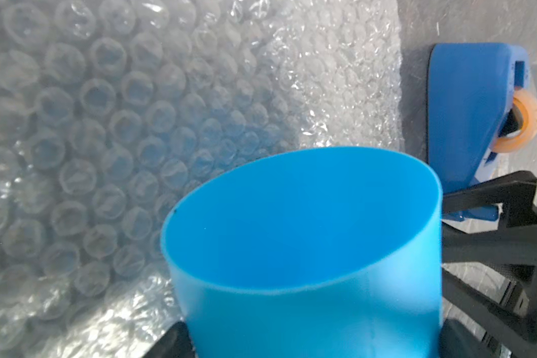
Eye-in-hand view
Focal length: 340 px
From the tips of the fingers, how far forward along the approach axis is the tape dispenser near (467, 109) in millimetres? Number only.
141
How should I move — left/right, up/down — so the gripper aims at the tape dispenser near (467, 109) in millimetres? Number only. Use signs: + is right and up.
(+99, +4)
